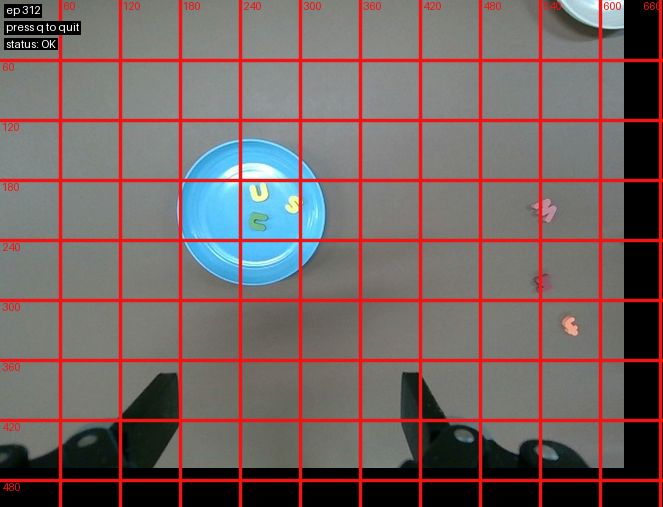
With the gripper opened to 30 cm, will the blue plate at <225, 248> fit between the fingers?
Yes.
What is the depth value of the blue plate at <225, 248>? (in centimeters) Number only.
52.9
